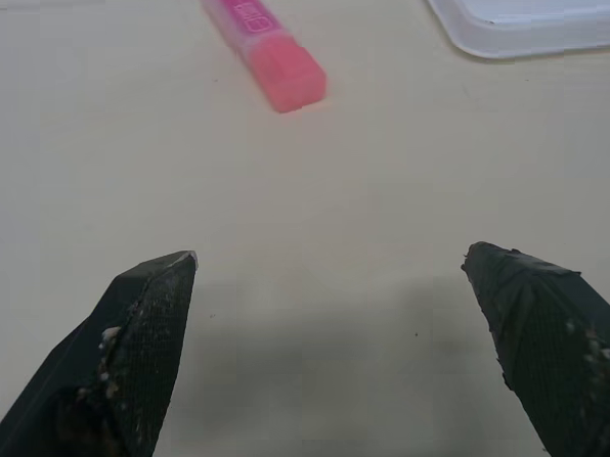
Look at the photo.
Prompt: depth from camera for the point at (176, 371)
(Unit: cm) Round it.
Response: 9

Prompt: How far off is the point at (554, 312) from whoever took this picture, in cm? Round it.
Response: 7

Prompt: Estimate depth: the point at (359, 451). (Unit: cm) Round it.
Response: 10

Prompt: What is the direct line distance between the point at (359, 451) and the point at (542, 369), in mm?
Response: 52

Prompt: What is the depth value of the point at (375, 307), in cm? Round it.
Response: 13

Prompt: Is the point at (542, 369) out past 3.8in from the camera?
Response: no

